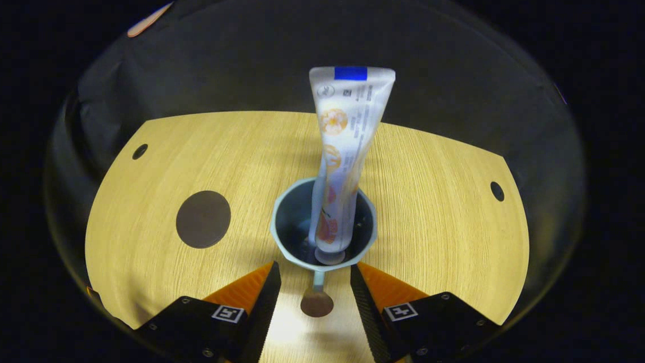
From the viewpoint, pixel (x=419, y=214) is farther than the dark round coaster at pixel (x=203, y=219) by approximately 3.4 centimeters.
Between pixel (x=408, y=277) and pixel (x=268, y=102), the one lying at greater depth is pixel (x=268, y=102).
Taking depth into account, the dark round coaster at pixel (x=203, y=219) and pixel (x=202, y=238) are 3.1 centimeters apart.
